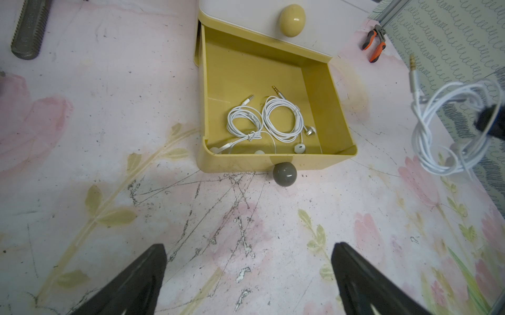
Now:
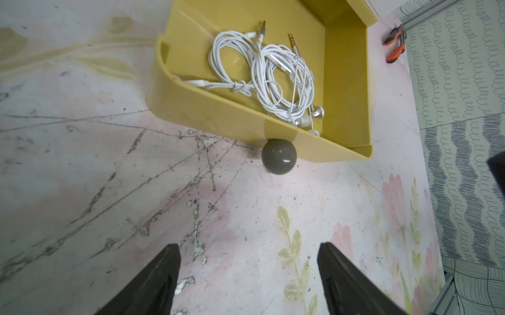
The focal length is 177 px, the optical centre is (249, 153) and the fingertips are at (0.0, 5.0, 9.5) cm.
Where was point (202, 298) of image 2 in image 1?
[258, 281]
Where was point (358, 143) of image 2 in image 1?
[345, 146]
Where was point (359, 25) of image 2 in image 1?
[321, 63]
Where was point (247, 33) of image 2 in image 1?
[243, 102]
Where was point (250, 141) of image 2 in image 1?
[265, 169]
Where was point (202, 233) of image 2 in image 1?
[247, 237]
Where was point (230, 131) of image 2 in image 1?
[249, 167]
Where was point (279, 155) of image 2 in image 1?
[283, 174]
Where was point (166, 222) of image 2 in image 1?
[224, 234]
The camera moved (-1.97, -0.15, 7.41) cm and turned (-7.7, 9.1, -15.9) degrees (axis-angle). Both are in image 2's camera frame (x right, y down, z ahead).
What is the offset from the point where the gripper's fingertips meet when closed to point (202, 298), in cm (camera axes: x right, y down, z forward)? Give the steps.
In image 1: (258, 281)
Lens distortion: small
Without the rotation = (258, 281) rotated by (7.7, -9.1, 15.9) degrees = (200, 244)
Disparity in y = 244 − 298 = -54 px
Pixels from centre = 244 − 153 = 91 px
Depth = (focal length × move down − pixels from centre × move ahead) ÷ disparity = (177 × (-0.15) − 91 × 7.41) ÷ (-54) = (-26.55 − 674.31) ÷ (-54) = -700.86 ÷ (-54) = 13.0 cm
Right of the camera ≈ -3.4 cm
Down from the camera ≈ 10.0 cm
Offset = (right, down, depth) − fingertips = (-3.4, 10.0, 13.0) − (0.0, 5.0, 9.5) = (-3.4, 5.0, 3.5) cm
Would the fingertips close on that exact spot? no
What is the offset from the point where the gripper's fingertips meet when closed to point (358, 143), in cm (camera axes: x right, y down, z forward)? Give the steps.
In image 1: (345, 146)
Lens distortion: small
Without the rotation = (345, 146) rotated by (7.7, -9.1, 15.9) degrees = (313, 145)
Disparity in x = 313 − 358 = -45 px
Pixels from centre = 313 − 249 = 64 px
Depth = (focal length × move right − pixels from centre × move ahead) ÷ disparity = (177 × (-1.97) − 64 × 7.41) ÷ (-45) = (-348.69 − 474.24) ÷ (-45) = -822.93 ÷ (-45) = 18.3 cm
Right of the camera = (x − centre x) × depth ÷ focal length = (358 − 249) × 18.3 ÷ 177 = 11.3 cm
Down from the camera = (y − centre y) × depth ÷ focal length = (143 − 153) × 18.3 ÷ 177 = -1.0 cm
Offset = (right, down, depth) − fingertips = (11.3, -1.0, 18.3) − (0.0, 5.0, 9.5) = (11.3, -6.0, 8.8) cm
Would the fingertips close on that exact spot? no
